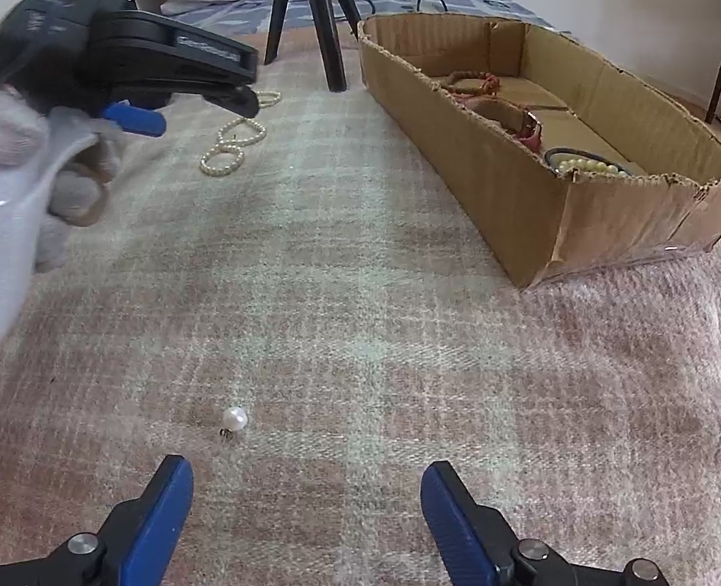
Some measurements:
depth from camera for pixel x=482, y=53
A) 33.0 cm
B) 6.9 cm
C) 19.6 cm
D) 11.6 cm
A
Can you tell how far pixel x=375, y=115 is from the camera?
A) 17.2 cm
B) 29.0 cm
B
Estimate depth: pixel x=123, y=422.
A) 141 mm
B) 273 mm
A
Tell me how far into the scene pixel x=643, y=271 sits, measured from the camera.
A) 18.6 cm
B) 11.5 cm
A
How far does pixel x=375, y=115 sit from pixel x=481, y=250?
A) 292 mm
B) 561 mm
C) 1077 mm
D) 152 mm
D
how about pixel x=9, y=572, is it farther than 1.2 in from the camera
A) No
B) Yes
B
